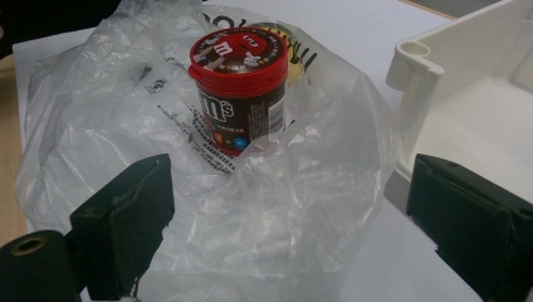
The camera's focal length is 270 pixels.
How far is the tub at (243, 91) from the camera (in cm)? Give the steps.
Actual size ~ 6.0 cm
Edge pixels: (200, 101), (287, 73)
Apparent size = sqrt((287 - 200)**2 + (101 - 73)**2) = 91 px
Depth = focal length * actual size / apparent size = 270 * 6.0 / 91 = 17.8 cm
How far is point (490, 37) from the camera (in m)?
0.217
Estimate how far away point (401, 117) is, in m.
0.167
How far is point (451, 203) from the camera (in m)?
0.071
